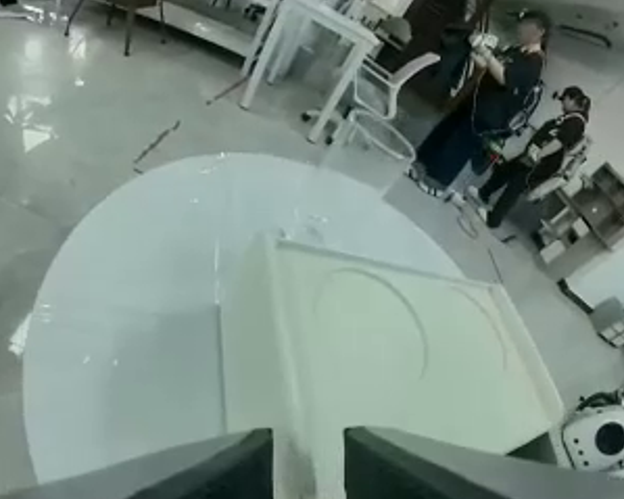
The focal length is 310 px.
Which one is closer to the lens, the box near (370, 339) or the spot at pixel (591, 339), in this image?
The box near (370, 339).
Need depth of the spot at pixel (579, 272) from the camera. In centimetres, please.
291 cm.
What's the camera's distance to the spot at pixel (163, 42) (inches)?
82 in.
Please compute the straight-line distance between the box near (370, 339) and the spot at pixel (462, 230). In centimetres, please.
260 cm.
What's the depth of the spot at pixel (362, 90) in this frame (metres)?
1.99 m.
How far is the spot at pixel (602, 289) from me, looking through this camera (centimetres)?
290 cm.
